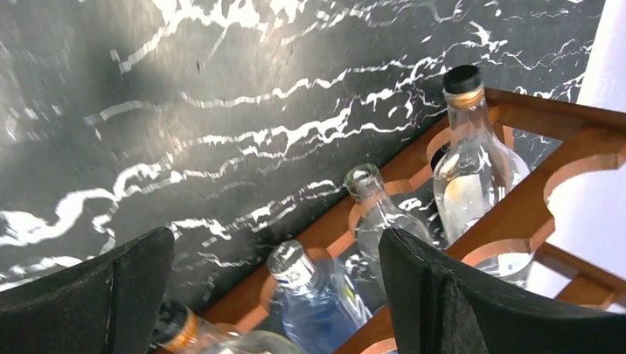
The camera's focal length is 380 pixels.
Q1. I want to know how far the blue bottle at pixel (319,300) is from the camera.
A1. About 30.1 cm.

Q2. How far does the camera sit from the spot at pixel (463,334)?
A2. About 8.0 cm.

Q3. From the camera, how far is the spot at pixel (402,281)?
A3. About 12.2 cm.

